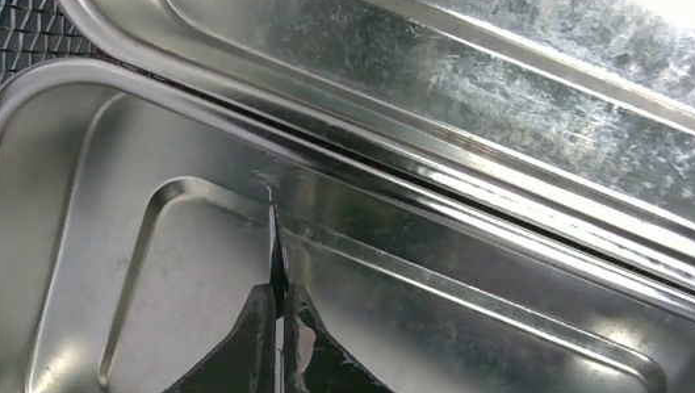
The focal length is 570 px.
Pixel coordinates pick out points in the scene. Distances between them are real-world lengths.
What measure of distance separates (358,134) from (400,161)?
0.43 inches

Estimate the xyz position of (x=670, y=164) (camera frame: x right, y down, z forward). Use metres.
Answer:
(0.092, -0.009, 0.173)

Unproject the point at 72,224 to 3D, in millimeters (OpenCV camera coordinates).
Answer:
(-93, 9, 182)

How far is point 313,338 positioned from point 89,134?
0.373ft

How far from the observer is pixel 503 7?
16.1 centimetres

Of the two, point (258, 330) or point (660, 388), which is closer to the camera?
point (258, 330)

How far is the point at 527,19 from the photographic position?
16.2 cm

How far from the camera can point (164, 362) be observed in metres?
0.196

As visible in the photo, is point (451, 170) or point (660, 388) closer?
point (451, 170)

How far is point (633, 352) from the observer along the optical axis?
7.41 inches

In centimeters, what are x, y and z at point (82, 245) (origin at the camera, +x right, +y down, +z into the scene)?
(-9.1, 1.6, 18.4)

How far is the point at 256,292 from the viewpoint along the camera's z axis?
0.137 m

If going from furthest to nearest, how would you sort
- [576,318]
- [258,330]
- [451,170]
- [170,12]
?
[576,318] → [170,12] → [451,170] → [258,330]

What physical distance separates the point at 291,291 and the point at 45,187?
87mm

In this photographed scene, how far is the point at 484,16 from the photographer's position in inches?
6.38

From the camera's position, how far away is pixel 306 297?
0.133 meters

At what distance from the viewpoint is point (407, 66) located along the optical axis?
0.168 m

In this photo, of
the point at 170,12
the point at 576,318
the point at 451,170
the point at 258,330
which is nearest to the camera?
the point at 258,330

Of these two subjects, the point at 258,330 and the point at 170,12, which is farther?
the point at 170,12

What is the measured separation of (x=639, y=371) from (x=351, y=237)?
0.337ft

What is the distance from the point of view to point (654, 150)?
0.564ft

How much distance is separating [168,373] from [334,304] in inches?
2.63

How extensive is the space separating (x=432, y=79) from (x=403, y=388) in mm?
103
